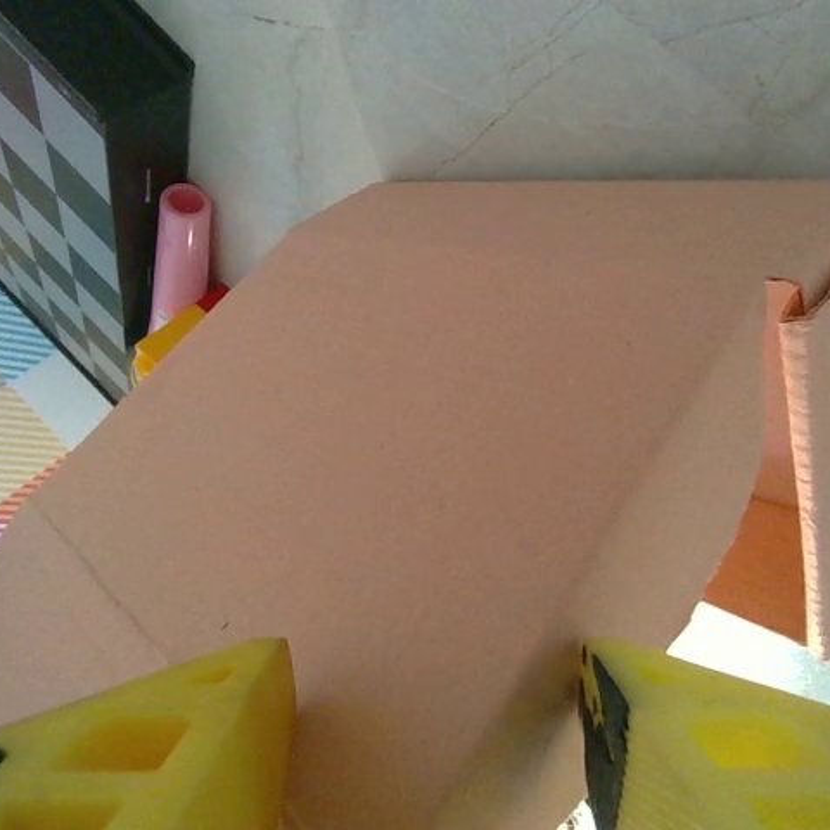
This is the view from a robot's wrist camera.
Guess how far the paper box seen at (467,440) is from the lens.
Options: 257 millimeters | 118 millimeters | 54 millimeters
118 millimeters
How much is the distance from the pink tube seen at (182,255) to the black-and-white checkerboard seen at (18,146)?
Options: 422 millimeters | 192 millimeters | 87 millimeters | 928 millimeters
87 millimeters
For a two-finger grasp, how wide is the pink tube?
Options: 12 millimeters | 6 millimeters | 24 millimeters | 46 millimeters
24 millimeters
